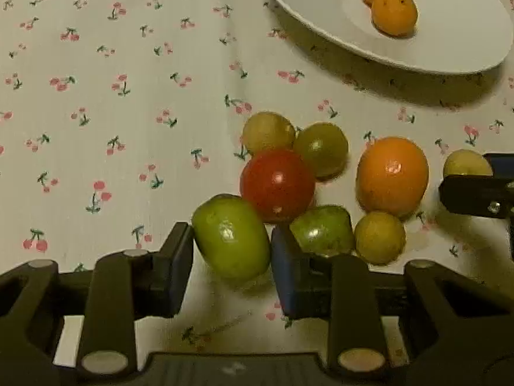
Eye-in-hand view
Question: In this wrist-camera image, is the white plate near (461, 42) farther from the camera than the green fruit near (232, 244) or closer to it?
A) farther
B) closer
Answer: A

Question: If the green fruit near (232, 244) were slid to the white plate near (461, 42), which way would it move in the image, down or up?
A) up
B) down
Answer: A

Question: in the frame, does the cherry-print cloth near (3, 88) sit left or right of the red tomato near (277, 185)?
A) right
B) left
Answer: B

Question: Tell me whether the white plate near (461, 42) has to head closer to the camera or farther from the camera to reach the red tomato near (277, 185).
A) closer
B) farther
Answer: A

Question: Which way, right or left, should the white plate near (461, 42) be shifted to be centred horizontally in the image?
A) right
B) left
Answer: B

